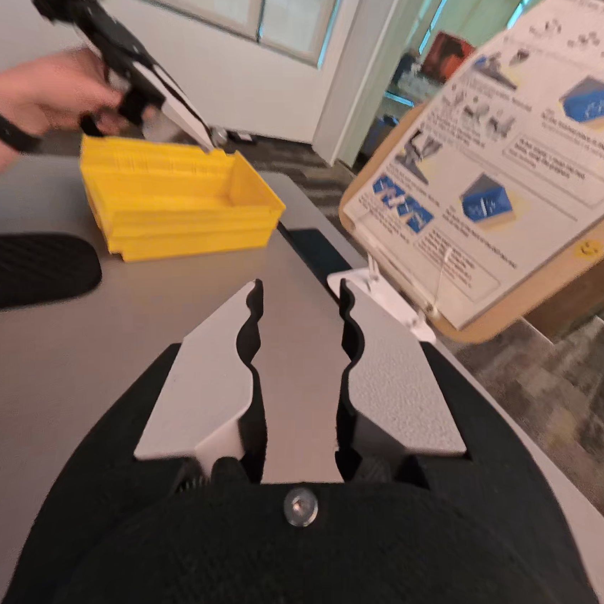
* **farther object (point (475, 277) | the grey table seen at (73, 371)):** point (475, 277)
* **range to the black mat seen at (18, 271) (centimetres):** 37.4
* **camera-nearest of point (291, 336) and point (54, 64):** point (54, 64)
* **shallower of point (554, 45) and the wooden board seen at (589, 249):** wooden board seen at (589, 249)
* **point (29, 413) observed depth (centimetres):** 29.5
* **closer to viewer point (428, 103) vs point (581, 290):** point (428, 103)
